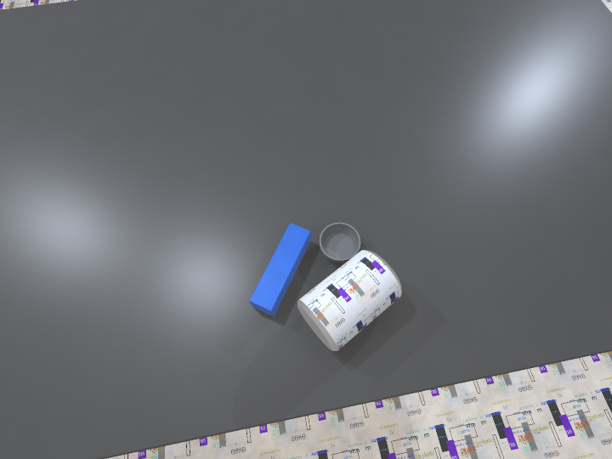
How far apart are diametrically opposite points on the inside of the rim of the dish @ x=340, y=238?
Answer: Approximately 2.0 inches.
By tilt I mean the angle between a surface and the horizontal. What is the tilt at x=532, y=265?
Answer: Approximately 0°.
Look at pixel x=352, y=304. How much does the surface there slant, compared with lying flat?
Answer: Approximately 18°.
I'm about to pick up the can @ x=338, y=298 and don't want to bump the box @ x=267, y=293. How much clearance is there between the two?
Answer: Approximately 1.0 inches.
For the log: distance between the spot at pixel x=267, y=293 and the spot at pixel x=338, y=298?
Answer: Approximately 3.7 inches.
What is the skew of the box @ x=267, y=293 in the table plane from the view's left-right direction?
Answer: Approximately 65°.
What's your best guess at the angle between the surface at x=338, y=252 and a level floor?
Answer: Approximately 0°.
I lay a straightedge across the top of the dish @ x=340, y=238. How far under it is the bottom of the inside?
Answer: Approximately 0.8 inches.
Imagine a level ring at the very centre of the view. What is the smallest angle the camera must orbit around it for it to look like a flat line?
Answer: Approximately 66°.
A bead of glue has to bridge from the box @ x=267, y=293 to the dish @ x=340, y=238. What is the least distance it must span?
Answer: Approximately 0.5 inches.
